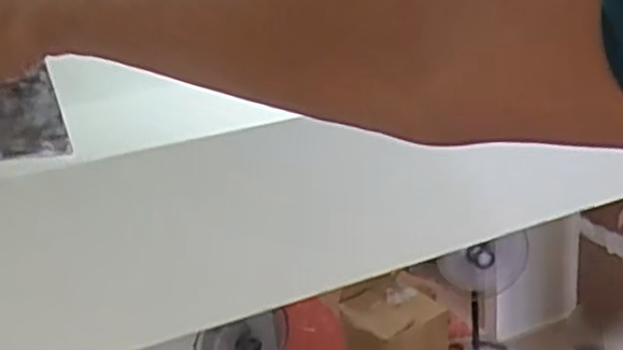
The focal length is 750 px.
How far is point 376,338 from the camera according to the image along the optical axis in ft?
7.850

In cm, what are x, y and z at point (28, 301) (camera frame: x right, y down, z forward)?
(-21.3, 9.5, 55.4)

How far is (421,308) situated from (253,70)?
2.259 m

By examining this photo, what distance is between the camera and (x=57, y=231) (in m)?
0.541

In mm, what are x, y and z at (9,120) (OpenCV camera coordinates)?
(-217, -39, 525)

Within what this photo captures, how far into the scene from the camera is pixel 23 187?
516mm

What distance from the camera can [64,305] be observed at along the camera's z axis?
0.566 meters

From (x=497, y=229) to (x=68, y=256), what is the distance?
38.9 centimetres

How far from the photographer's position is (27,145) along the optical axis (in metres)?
0.523

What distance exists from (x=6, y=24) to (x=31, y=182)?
0.122 meters

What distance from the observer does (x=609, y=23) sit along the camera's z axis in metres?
0.229

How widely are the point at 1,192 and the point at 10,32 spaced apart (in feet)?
0.417

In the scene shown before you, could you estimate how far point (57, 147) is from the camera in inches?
20.85

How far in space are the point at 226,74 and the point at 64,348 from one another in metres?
0.314

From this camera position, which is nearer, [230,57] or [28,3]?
[230,57]

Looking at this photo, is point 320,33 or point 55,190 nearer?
point 320,33

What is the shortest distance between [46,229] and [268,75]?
0.886 ft

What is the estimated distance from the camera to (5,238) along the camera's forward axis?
531 millimetres

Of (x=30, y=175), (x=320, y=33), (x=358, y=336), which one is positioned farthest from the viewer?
(x=358, y=336)

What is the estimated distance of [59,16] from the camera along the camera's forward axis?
41.1 cm

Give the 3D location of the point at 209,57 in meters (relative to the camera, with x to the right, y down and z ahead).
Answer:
(-0.050, -0.058, 0.362)

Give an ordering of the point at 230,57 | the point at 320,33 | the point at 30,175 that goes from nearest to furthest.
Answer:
the point at 320,33
the point at 230,57
the point at 30,175

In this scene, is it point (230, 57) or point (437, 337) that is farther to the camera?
point (437, 337)
